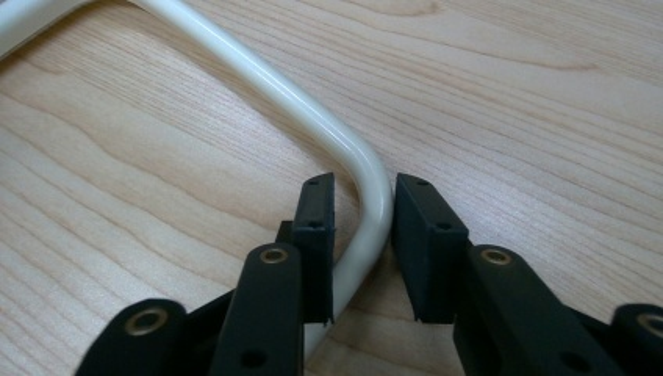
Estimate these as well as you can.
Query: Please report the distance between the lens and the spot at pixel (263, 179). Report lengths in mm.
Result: Around 119 mm.
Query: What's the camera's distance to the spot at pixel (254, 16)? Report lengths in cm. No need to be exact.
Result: Somewhere near 14 cm.
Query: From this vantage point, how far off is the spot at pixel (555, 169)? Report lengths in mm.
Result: Its depth is about 119 mm.
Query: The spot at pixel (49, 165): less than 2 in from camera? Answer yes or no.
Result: No
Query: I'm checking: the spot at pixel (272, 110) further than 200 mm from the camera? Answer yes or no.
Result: No
